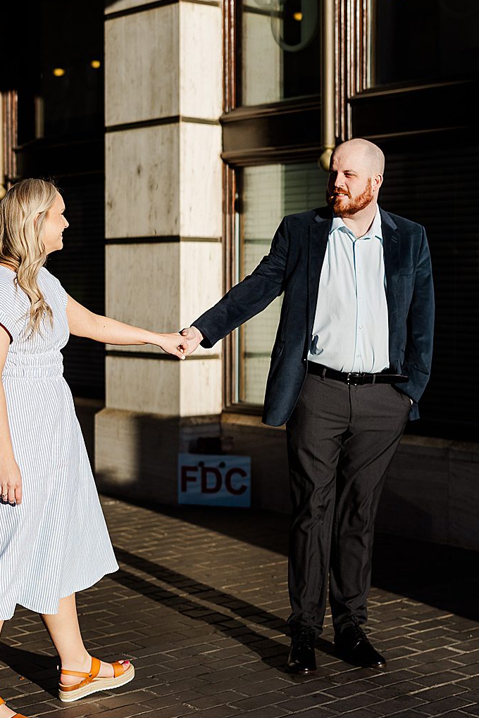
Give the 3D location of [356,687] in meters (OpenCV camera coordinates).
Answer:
(0.47, 1.31, 4.79)

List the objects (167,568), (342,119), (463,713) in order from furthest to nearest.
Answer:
(342,119) > (167,568) > (463,713)

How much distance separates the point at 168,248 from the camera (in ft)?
29.4

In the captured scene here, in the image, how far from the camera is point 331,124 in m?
8.09

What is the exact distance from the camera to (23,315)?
4.18 m

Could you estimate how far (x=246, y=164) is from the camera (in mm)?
9082

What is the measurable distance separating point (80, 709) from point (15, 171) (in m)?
7.45

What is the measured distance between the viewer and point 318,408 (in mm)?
4975

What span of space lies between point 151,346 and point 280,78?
226cm

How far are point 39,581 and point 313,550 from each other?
1.27 metres

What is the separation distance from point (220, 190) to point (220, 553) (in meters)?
3.09

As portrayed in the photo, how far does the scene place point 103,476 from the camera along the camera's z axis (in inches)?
377

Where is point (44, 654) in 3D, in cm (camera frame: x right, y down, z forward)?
(-86, 131, 529)

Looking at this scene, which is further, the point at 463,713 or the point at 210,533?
the point at 210,533

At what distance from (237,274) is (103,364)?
5.65 ft

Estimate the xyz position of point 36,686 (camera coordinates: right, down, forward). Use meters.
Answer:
(-0.82, 1.32, 4.82)

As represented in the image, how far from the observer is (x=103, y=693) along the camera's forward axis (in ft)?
15.5

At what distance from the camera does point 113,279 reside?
9.45 meters

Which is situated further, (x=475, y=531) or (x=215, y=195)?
(x=215, y=195)

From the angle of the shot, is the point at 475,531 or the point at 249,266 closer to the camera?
the point at 475,531

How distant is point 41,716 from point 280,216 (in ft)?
17.2

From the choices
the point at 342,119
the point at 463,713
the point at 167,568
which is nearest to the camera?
the point at 463,713

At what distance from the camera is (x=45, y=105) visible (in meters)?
11.0
